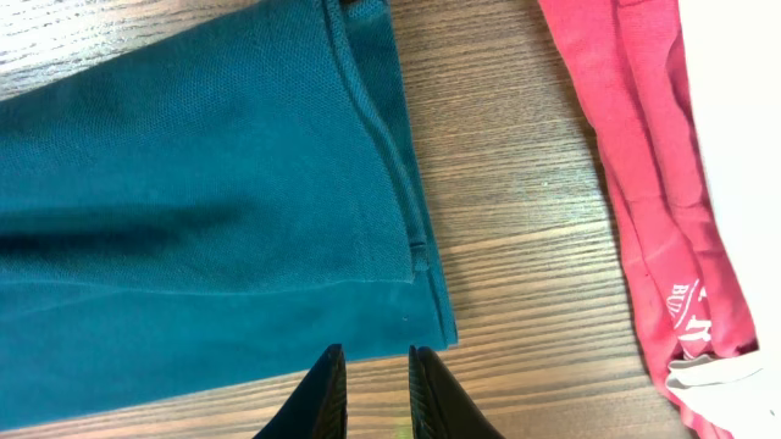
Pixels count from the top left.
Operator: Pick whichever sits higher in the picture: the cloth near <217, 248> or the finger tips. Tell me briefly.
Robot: In the picture, the cloth near <217, 248> appears higher than the finger tips.
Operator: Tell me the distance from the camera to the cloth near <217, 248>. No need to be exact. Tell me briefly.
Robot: Maybe 177 mm.
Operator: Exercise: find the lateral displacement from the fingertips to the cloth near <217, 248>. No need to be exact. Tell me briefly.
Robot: 76 mm to the left, roughly.
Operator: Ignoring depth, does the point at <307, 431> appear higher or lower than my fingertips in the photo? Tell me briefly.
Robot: In the photo, the point at <307, 431> appears lower than the fingertips.
